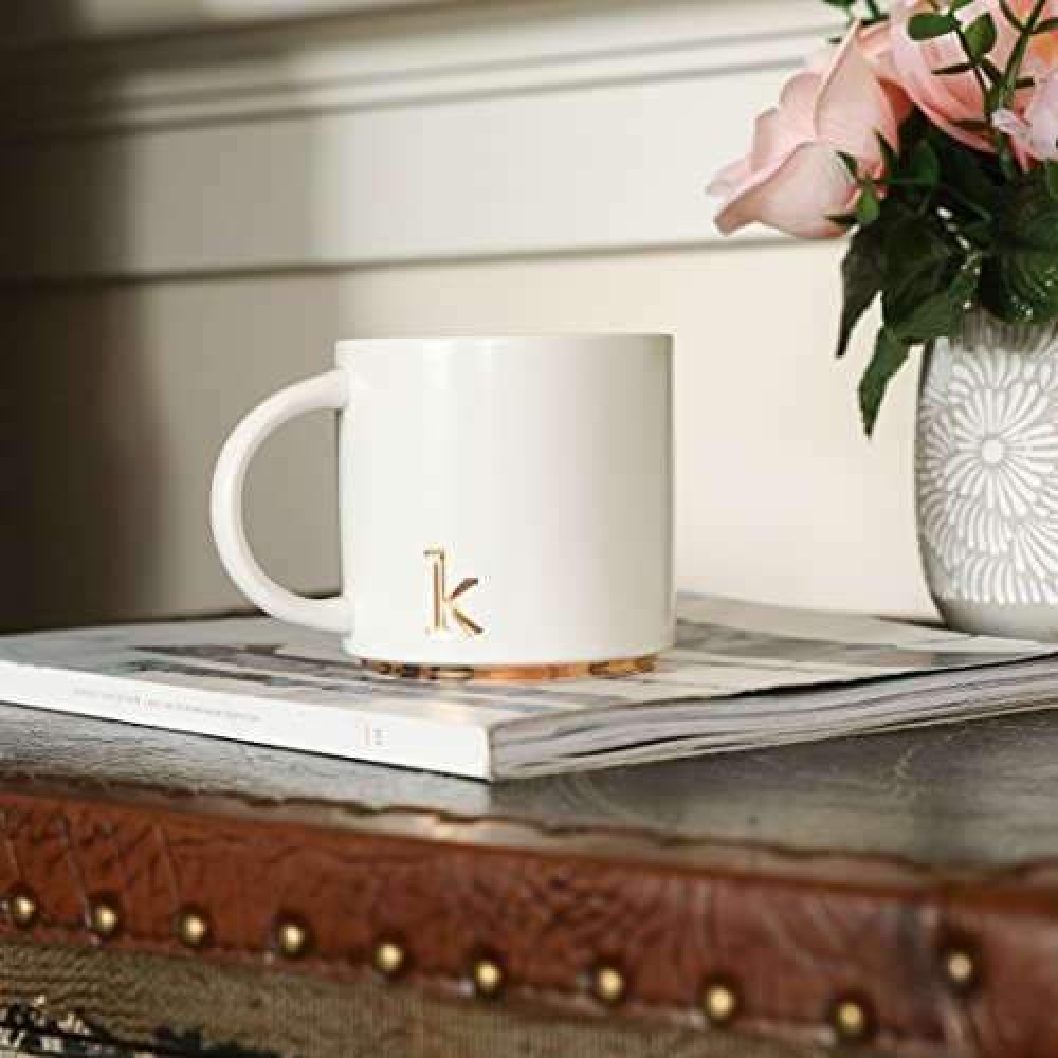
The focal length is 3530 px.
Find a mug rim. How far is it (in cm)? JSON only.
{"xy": [487, 339], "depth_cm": 92.2}
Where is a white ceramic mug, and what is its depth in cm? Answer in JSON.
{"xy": [483, 504], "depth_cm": 92.4}
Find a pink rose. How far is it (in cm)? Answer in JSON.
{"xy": [813, 149], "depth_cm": 100.4}
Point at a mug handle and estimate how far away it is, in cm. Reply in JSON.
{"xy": [233, 504], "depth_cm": 95.8}
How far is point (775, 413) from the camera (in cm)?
127.9
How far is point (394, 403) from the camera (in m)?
0.93
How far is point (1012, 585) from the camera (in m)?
1.03
